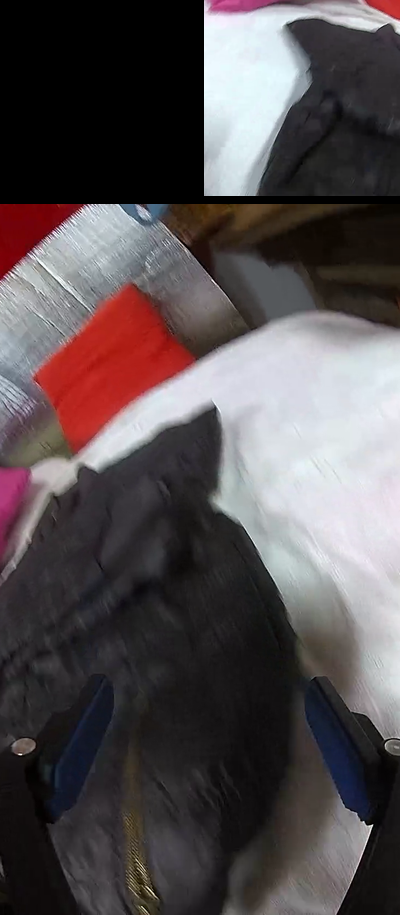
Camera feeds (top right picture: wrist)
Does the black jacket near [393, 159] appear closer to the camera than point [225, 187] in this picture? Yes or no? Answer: no
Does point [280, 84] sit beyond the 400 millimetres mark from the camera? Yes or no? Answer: no
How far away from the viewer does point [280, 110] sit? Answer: roughly 23.2 centimetres
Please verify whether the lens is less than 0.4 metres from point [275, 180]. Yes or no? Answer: yes
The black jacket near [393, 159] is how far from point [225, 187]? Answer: roughly 16.7 centimetres
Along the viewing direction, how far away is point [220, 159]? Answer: roughly 17.4 centimetres
